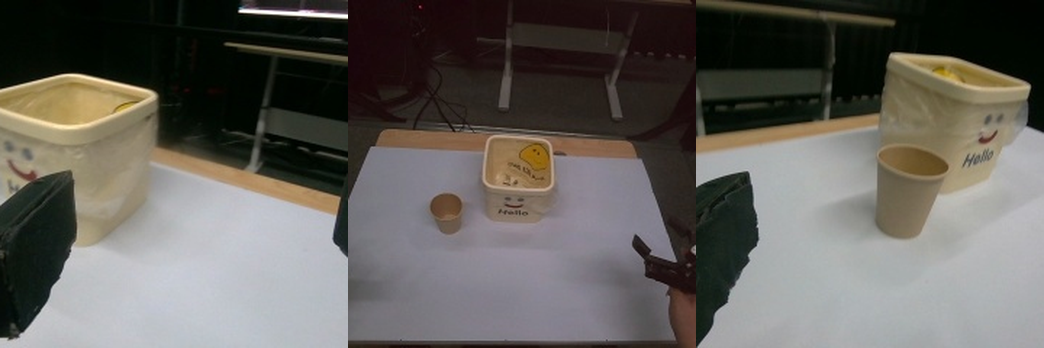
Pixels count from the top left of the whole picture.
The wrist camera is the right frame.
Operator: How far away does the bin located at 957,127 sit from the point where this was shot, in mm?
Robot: Somewhere near 373 millimeters.
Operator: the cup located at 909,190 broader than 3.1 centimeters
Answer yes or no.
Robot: Yes.
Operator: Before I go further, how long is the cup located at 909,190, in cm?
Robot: About 10 centimeters.
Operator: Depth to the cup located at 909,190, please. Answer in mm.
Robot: 297 millimeters.
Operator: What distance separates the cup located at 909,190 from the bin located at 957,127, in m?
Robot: My estimate is 0.12 meters.
